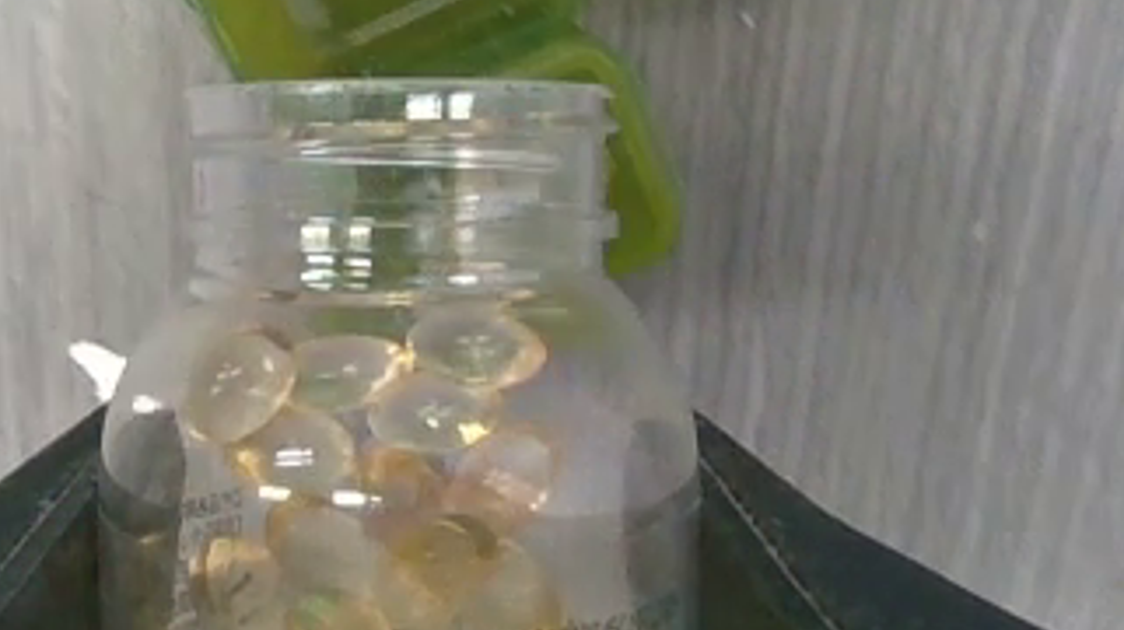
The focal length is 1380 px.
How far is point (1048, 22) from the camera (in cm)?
17.5
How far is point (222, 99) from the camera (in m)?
0.107
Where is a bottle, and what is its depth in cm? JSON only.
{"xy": [397, 505], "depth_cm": 9.8}
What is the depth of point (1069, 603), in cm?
21.2
